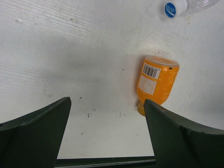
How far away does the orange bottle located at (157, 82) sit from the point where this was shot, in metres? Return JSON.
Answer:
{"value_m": 0.234}
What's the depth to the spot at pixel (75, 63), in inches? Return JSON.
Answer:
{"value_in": 9.2}
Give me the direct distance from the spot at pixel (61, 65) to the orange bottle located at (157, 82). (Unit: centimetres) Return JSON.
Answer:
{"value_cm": 16.4}
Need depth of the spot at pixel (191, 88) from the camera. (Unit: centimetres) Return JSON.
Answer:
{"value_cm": 35.2}
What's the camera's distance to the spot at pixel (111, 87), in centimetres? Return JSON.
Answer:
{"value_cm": 27.2}
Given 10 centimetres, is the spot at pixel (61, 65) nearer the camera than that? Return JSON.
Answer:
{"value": false}
